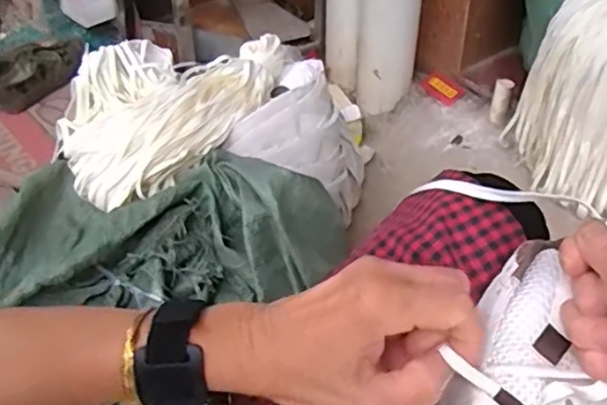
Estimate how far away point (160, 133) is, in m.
0.824
